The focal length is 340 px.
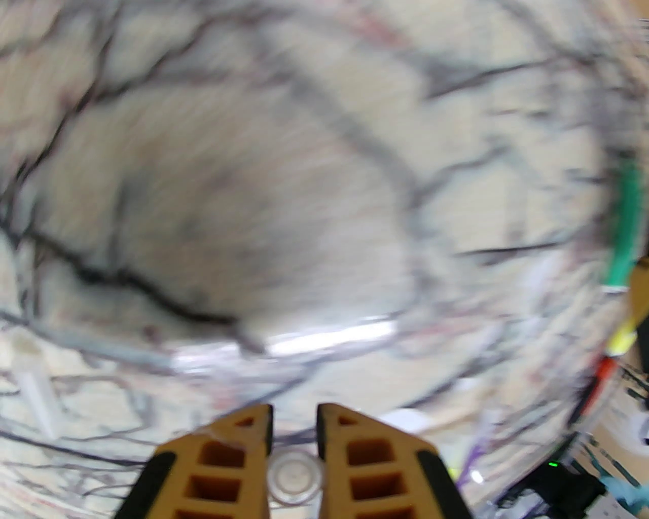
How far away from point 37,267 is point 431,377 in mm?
172

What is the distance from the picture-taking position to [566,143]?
0.432 ft

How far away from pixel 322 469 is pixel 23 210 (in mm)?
113

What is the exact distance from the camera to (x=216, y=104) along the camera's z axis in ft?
0.296

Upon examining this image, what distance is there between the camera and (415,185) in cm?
11.3

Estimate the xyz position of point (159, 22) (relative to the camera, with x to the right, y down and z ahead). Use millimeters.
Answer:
(-40, -68, 77)

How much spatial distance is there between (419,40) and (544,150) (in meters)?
0.090

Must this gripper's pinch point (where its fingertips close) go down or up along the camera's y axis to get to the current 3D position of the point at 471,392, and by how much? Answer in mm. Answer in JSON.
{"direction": "down", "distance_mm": 37}

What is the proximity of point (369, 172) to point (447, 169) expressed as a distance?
34 millimetres

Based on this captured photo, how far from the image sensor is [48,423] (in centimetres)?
10.3

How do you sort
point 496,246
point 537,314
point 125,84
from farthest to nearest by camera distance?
point 537,314 > point 496,246 > point 125,84

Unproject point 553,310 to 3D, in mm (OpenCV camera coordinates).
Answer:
(170, 41, 167)

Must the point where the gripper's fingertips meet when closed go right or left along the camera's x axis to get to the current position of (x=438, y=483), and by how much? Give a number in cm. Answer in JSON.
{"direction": "right", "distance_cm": 3.2}

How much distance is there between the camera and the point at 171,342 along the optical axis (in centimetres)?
10.7

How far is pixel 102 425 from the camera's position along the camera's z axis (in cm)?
11.0

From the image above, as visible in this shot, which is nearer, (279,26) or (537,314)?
(279,26)

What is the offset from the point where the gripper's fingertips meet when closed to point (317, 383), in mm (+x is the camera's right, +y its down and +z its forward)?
(14, 8, 36)

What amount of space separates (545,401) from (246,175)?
1.023ft

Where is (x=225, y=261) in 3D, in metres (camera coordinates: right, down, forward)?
(-0.021, 0.004, 0.104)

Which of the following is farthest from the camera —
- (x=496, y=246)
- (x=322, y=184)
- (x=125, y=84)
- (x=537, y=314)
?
(x=537, y=314)

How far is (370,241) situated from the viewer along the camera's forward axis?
11.5cm

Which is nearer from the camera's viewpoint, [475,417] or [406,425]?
[406,425]

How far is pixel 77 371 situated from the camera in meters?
0.101

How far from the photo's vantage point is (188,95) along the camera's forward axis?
87 mm

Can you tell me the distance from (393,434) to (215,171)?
8.5cm

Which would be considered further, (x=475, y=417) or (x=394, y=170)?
(x=475, y=417)

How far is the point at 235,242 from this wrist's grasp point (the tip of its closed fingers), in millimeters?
51
